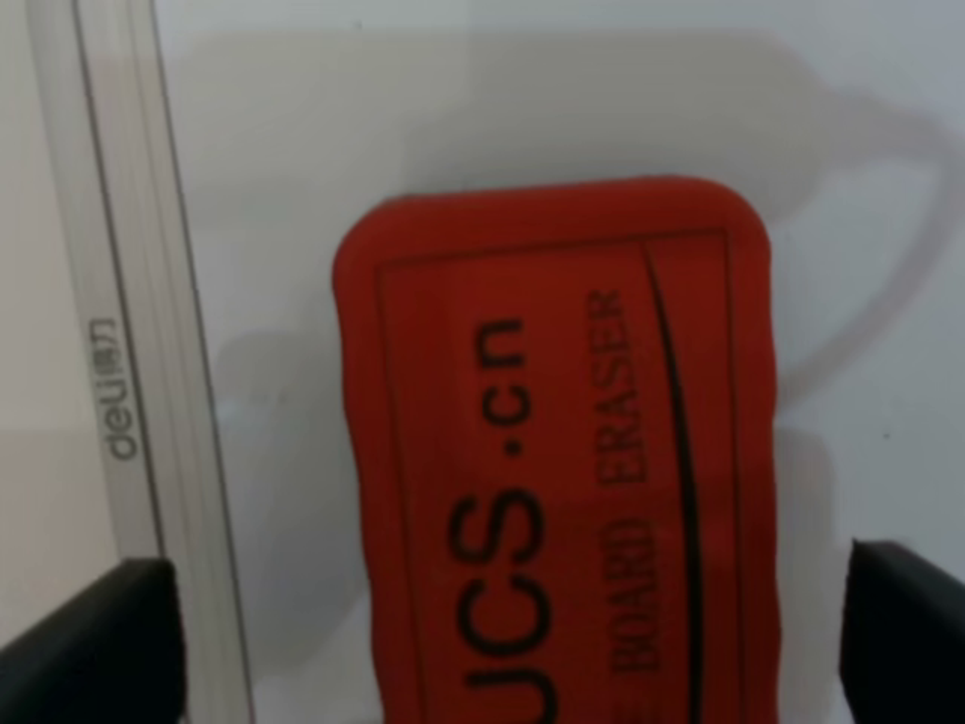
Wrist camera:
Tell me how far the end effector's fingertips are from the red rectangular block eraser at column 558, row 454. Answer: Close to 2.0 cm.
